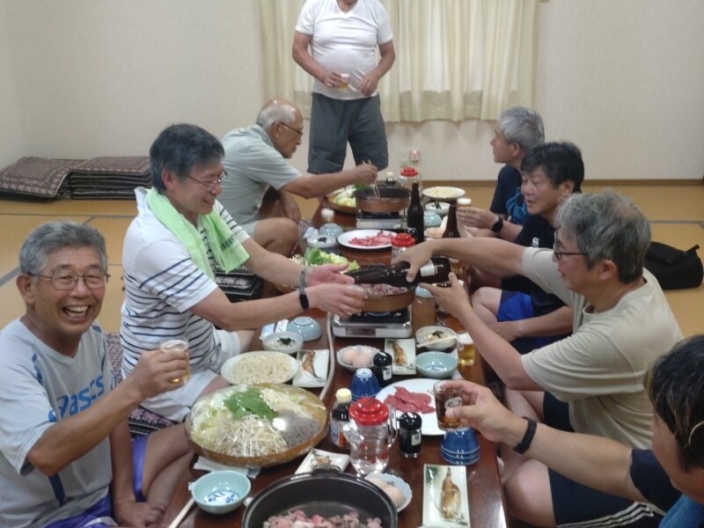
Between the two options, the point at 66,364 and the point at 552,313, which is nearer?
the point at 66,364

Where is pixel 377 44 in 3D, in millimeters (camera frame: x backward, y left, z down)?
(-4613, -171, -1450)

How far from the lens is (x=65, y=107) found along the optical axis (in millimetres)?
6270

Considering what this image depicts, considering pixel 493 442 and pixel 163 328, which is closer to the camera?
pixel 493 442

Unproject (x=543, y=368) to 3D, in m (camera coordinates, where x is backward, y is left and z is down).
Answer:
(-1.88, -0.51, 0.28)

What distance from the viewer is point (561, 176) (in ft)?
8.78

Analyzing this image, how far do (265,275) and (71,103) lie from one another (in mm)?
4492

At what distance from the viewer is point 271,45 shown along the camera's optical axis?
573 centimetres

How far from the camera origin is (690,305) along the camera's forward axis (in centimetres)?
380

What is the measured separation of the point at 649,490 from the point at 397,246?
5.11 ft

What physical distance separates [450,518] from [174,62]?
5.41 meters

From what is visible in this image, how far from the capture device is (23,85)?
6246 millimetres

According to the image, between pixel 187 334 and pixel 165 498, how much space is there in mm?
509

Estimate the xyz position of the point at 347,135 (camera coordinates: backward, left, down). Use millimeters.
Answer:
(-4688, 32, -865)

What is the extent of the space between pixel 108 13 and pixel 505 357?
5294mm

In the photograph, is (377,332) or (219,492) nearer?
(219,492)

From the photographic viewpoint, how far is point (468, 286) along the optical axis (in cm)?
291

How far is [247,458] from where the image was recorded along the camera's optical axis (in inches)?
60.5

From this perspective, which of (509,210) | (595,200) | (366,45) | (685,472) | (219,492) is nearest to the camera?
(685,472)

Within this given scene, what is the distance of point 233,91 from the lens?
19.7 ft

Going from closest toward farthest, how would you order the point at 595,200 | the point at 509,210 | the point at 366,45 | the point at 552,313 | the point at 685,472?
the point at 685,472
the point at 595,200
the point at 552,313
the point at 509,210
the point at 366,45

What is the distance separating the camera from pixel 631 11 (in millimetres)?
5477

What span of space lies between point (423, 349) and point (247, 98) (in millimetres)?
4399
